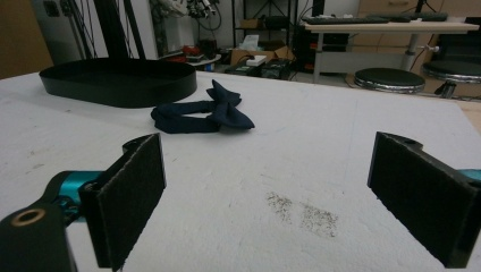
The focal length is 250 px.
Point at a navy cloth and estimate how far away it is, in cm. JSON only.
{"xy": [173, 122], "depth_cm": 28.3}
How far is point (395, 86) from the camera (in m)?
1.11
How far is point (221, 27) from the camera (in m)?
3.37
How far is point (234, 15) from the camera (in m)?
3.16
